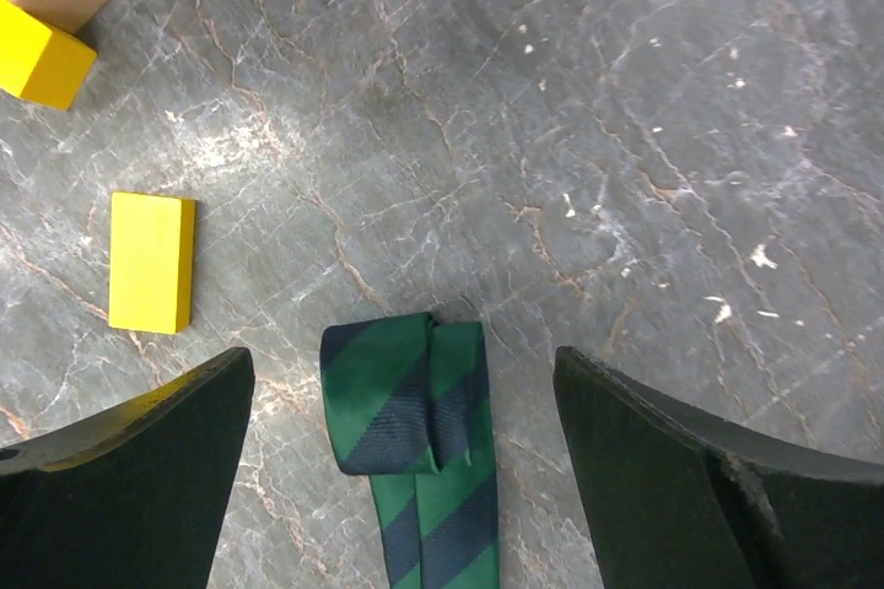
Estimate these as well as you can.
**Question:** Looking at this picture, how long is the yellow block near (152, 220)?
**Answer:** 49 mm

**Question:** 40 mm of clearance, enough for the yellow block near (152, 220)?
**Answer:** Yes

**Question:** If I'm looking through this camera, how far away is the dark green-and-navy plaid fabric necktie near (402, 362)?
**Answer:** 175 mm

